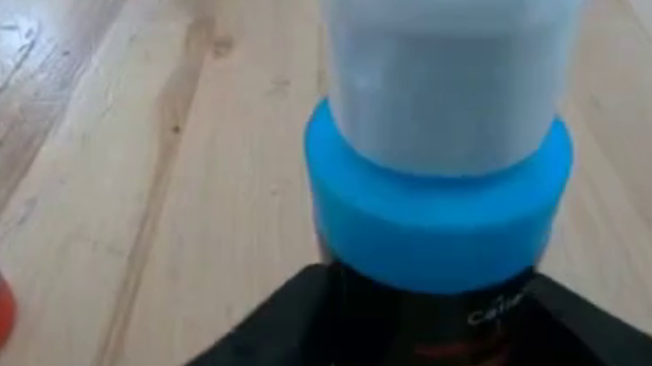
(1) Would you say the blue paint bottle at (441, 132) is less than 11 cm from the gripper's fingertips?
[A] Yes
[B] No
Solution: A
